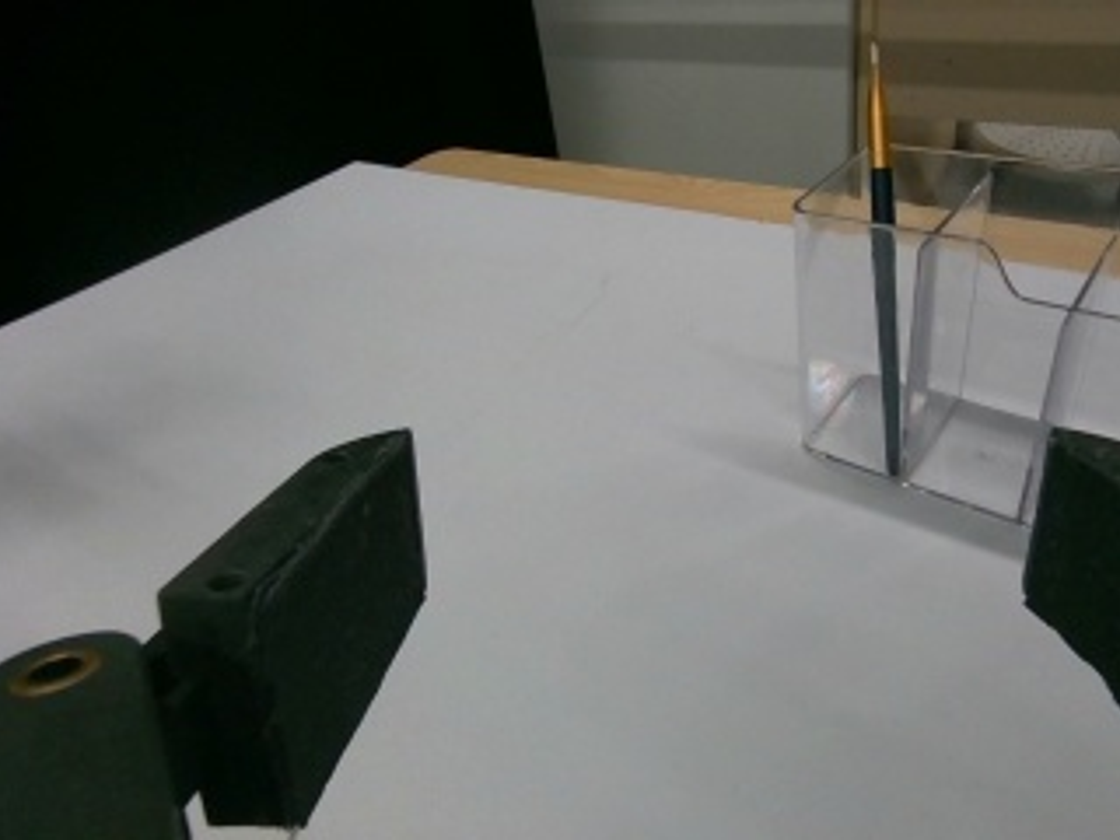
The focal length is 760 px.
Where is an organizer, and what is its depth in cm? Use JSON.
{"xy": [1020, 330], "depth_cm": 21.2}
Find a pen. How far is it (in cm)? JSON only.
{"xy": [883, 180], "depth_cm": 25.8}
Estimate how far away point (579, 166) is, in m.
0.64
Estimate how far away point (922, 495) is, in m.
0.27
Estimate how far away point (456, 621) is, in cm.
25.5
